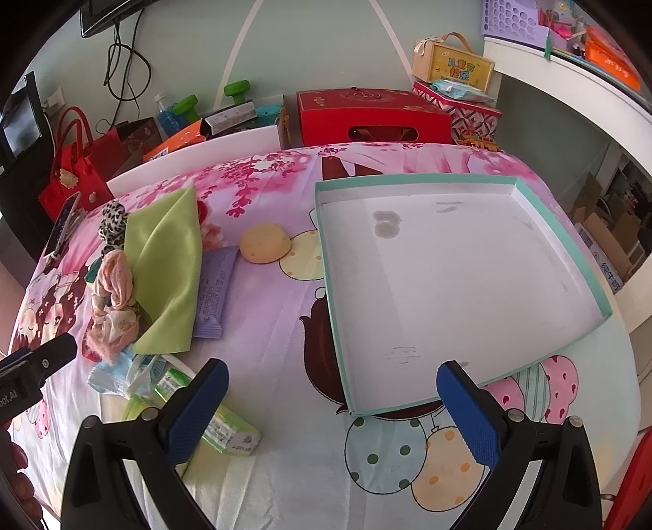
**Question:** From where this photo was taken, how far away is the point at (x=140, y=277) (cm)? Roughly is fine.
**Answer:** The camera is 17 cm from the point at (x=140, y=277).

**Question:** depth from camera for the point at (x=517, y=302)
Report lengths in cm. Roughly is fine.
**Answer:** Roughly 19 cm from the viewpoint.

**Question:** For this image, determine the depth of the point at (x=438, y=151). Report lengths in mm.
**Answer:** The depth is 353 mm.

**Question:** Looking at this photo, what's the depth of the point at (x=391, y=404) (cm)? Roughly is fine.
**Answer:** Maybe 16 cm.

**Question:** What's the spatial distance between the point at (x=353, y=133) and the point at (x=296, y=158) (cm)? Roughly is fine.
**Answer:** Best guess: 17 cm.

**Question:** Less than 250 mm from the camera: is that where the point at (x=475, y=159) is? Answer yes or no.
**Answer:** No.

